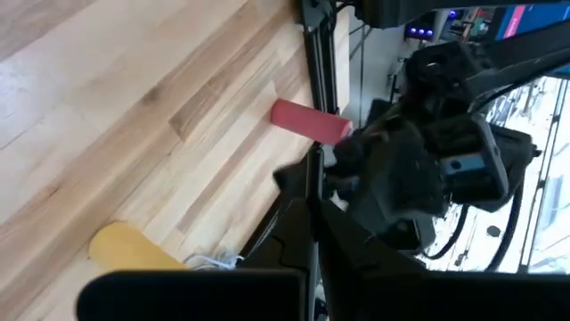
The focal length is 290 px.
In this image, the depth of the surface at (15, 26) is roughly 19.5 cm.
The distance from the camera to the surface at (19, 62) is 20.3 cm.
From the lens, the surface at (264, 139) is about 52.0 cm away.
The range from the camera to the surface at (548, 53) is 27.7 cm.
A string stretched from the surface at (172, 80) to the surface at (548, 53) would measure 37.9 cm.
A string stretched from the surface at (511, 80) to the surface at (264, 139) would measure 35.5 cm.
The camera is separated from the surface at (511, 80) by 28.8 cm.
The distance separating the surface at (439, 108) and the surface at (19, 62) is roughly 34.3 cm.
